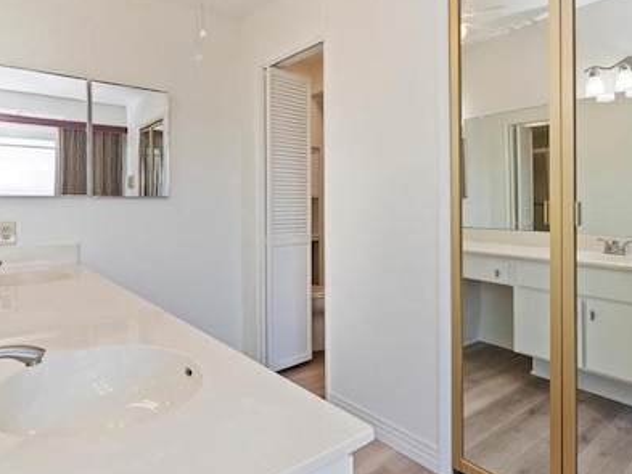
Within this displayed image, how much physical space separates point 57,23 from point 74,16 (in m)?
0.10

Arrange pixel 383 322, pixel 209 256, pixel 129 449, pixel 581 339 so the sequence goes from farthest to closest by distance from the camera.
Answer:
pixel 209 256 → pixel 383 322 → pixel 581 339 → pixel 129 449

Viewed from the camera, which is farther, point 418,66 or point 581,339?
point 418,66

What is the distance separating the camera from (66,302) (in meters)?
1.68

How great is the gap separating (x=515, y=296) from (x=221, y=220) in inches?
84.1

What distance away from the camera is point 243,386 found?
2.95 ft

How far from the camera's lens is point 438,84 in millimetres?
1755

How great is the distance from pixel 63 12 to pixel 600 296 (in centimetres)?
305

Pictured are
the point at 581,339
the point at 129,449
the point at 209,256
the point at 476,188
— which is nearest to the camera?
the point at 129,449

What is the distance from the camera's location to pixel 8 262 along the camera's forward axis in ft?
8.25

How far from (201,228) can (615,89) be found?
258cm

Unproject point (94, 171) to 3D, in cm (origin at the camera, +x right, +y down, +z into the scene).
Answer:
(-124, -40, 270)

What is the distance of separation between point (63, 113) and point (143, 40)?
0.67 meters

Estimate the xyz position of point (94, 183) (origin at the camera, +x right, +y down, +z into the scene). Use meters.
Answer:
(-1.25, -0.32, 2.71)

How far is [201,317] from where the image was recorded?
317 cm

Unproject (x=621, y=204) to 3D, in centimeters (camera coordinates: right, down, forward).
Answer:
(107, -11, 136)

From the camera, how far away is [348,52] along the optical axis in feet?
7.33

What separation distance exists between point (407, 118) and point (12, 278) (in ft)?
6.75

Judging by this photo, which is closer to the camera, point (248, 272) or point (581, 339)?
point (581, 339)

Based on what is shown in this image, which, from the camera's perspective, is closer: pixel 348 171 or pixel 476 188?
pixel 476 188

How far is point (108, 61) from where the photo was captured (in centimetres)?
273

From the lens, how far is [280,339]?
3.22 m

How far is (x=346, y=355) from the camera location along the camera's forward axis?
242 cm
